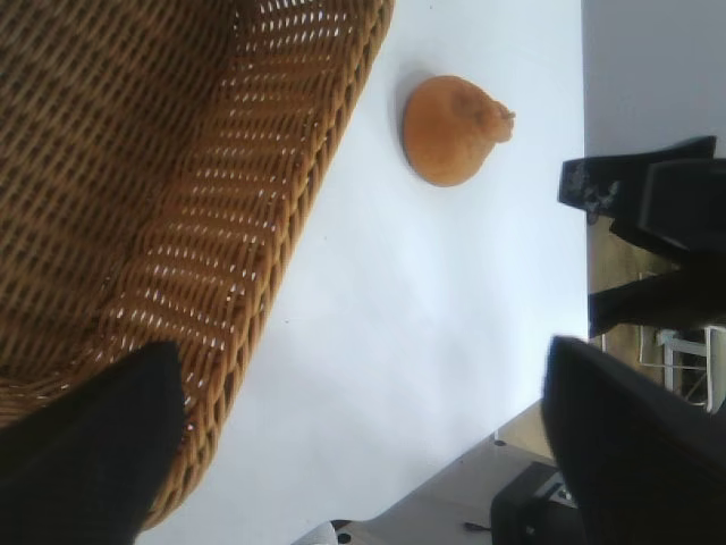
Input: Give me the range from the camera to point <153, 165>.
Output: 29.3 centimetres.
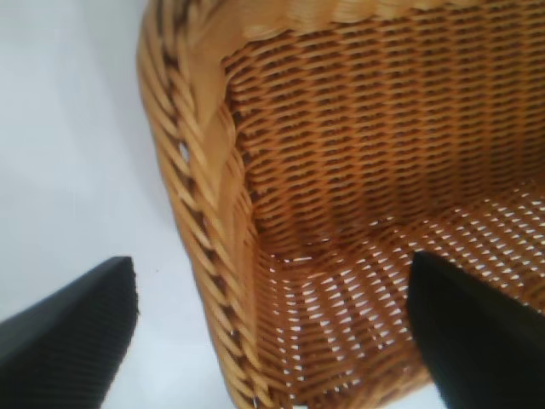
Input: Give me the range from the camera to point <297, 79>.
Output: 22.5 centimetres.
